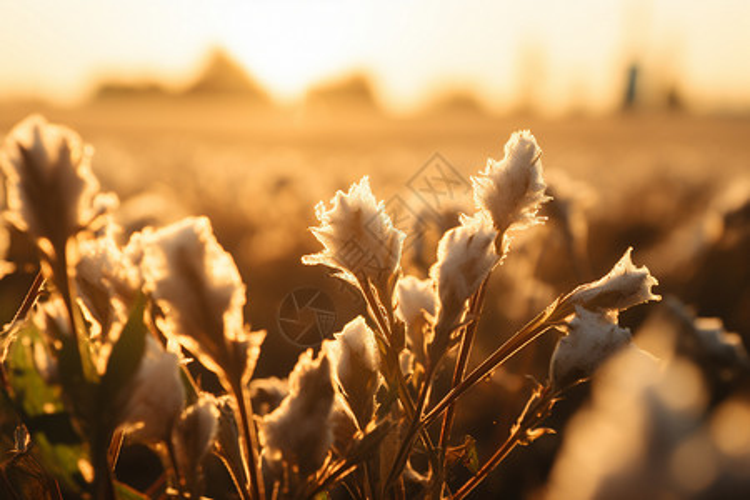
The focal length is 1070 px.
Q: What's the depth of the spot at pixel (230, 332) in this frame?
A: 42 centimeters
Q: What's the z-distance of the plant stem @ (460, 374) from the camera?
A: 52 centimeters
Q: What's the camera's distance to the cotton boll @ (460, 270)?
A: 46 centimeters
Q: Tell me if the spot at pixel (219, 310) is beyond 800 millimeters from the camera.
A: No
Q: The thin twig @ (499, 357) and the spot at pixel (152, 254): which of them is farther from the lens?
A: The thin twig @ (499, 357)
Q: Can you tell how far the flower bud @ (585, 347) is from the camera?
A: 47 centimeters
